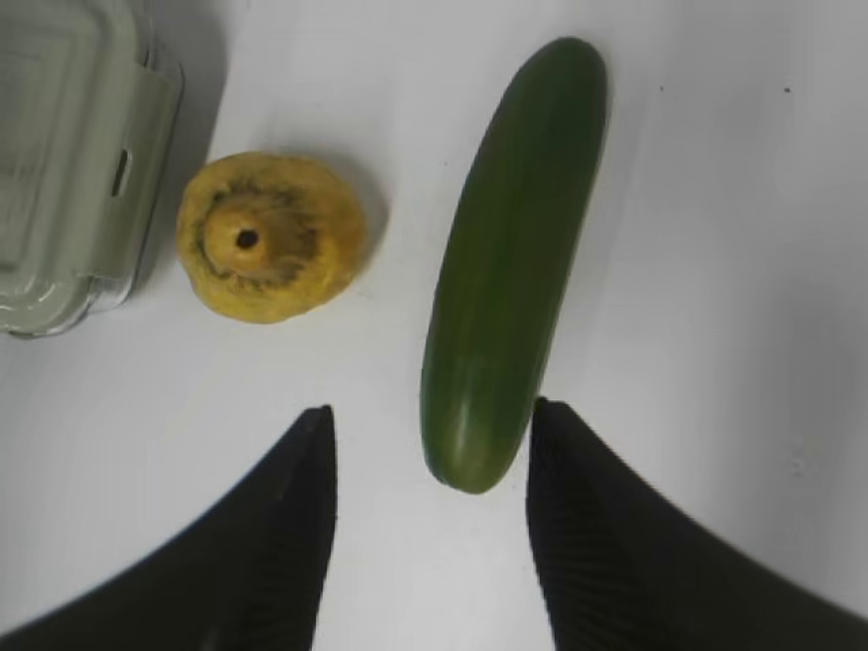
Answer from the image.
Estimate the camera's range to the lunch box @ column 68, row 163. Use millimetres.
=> approximately 262 mm
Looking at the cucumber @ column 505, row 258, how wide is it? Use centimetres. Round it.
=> approximately 5 cm
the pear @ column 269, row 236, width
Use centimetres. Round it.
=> approximately 7 cm
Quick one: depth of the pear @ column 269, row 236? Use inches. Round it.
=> approximately 9 in
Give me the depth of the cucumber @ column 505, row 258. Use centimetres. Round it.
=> approximately 25 cm
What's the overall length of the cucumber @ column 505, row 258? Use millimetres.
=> approximately 179 mm
